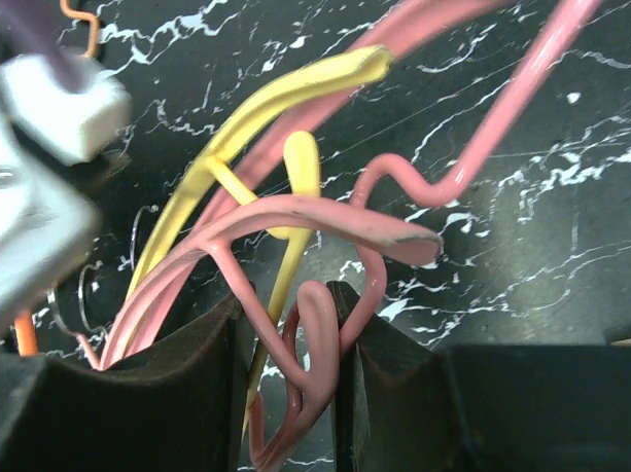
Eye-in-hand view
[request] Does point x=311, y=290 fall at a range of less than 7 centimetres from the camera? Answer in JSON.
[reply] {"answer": false}
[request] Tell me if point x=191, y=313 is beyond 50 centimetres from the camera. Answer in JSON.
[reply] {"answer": false}
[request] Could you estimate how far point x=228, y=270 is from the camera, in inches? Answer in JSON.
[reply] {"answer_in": 4.8}
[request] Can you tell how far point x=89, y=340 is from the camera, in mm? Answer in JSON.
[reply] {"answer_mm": 295}
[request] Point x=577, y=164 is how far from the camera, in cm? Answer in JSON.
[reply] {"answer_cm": 19.0}
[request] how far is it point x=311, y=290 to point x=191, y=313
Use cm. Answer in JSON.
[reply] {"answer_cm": 17.3}
